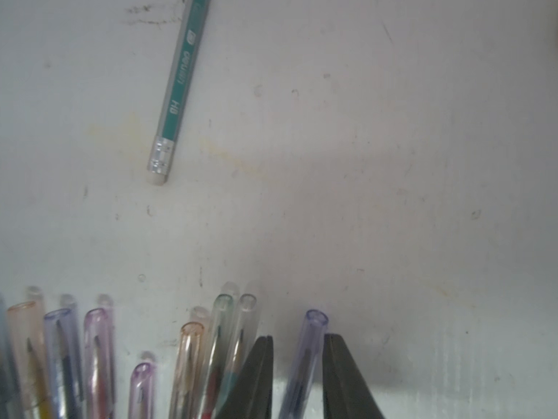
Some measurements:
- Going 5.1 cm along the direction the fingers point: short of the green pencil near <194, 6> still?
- yep
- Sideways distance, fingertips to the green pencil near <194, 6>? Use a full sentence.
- The left/right displacement of the green pencil near <194, 6> relative to the tool tip is 42 mm to the left.
